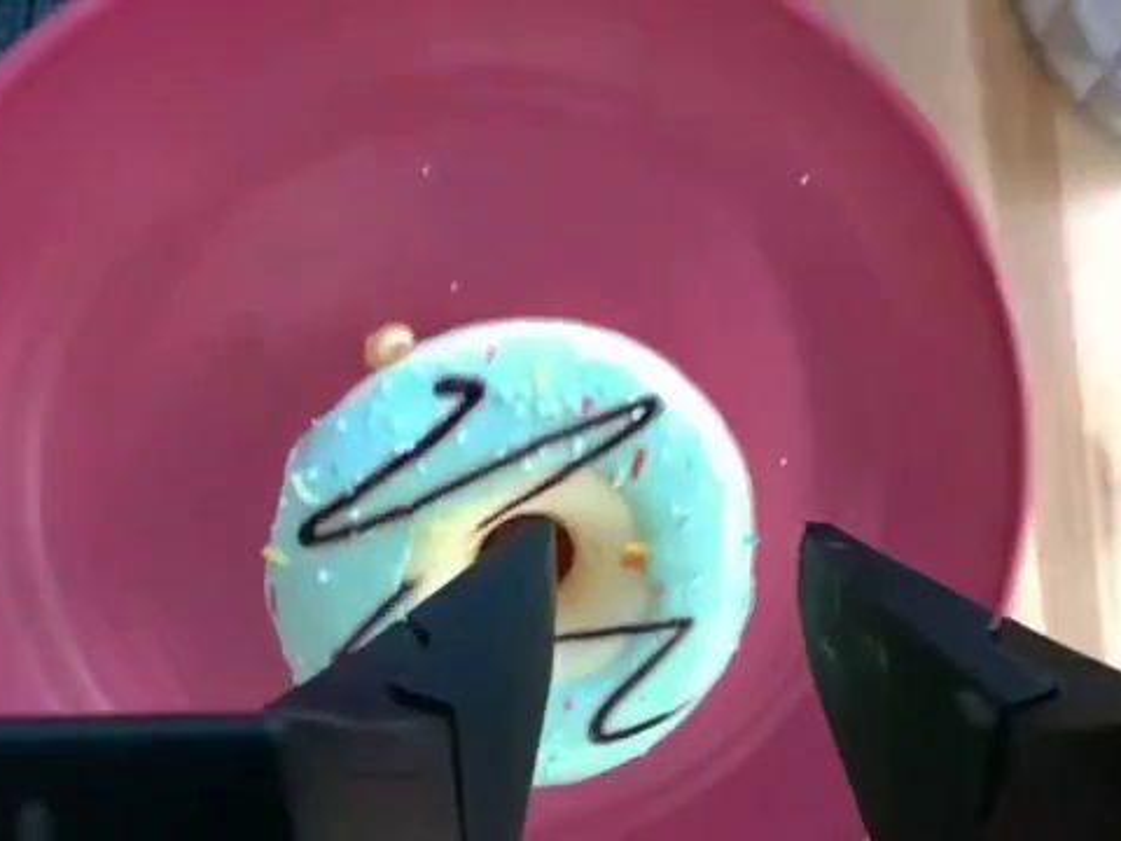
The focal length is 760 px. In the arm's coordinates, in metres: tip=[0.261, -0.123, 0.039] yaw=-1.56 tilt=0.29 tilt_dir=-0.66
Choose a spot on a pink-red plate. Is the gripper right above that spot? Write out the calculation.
Pink-red plate: pixel (110, 351)
Where the gripper would land: (680, 552)
Gap right in the picture ≈ -0.089 m
Gap up in the picture ≈ 0.028 m
Picture right, in the arm's axes = (cos(yaw), sin(yaw)) = (cos(-1.56), sin(-1.56)) = (0.011, -1.000)
Picture up, in the arm's axes = (-sin(yaw), cos(yaw)) = (1.000, 0.011)
Move = gap right × picture right + gap up × picture up = -0.089 × (0.011, -1.000) + 0.028 × (1.000, 0.011) = (0.027, 0.089) m
Target = tip + move = (0.261, -0.123) + (0.027, 0.089) = (0.288, -0.034) m
Distance to move = √(0.027² + 0.089²) = 0.093 m
Lined up (within 0.02 m)? 0.093 ≥ 0.02, so no
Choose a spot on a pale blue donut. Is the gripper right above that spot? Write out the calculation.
Pale blue donut: pixel (514, 519)
Where the gripper would land: (680, 552)
Gap right in the picture ≈ -0.023 m
Gap up in the picture ≈ 0.006 m
Picture right, in the arm's axes = (cos(yaw), sin(yaw)) = (cos(-1.56), sin(-1.56)) = (0.011, -1.000)
Picture up, in the arm's axes = (-sin(yaw), cos(yaw)) = (1.000, 0.011)
Move = gap right × picture right + gap up × picture up = -0.023 × (0.011, -1.000) + 0.006 × (1.000, 0.011) = (0.006, 0.023) m
Target = tip + move = (0.261, -0.123) + (0.006, 0.023) = (0.267, -0.100) m
Distance to move = √(0.006² + 0.023²) = 0.024 m
Lined up (within 0.02 m)? 0.024 ≥ 0.02, so no
